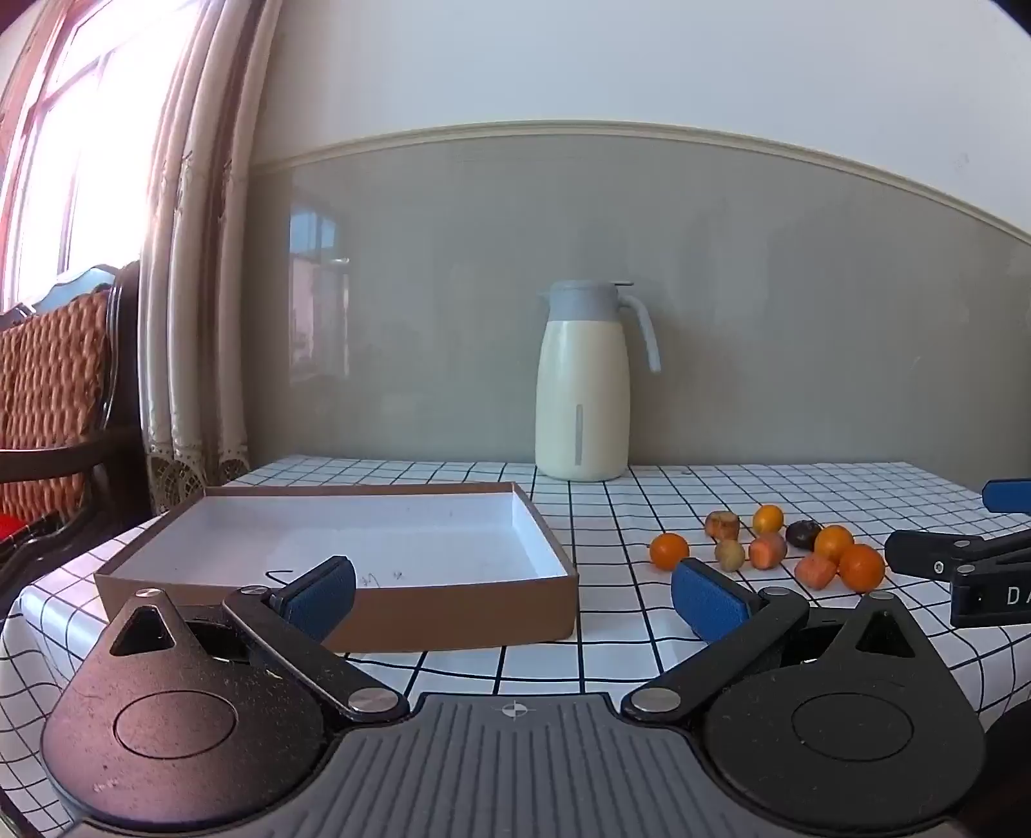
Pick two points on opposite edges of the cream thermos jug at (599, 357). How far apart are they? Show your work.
Actual span ≈ 27.5 cm
Edges: (589, 481), (606, 281)
Span in the image = √((606 - 589)² + (481 - 281)²) = 201 px
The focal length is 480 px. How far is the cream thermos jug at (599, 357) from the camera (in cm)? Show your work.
Distance = focal length × actual span / span in the image = 480 × 27.5 / 201 = 65.7 cm
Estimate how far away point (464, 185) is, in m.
0.715
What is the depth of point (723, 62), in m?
0.631
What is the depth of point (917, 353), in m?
0.685
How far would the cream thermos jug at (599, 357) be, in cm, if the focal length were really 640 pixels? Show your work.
Distance = focal length × actual span / span in the image = 640 × 27.5 / 201 = 87.6 cm
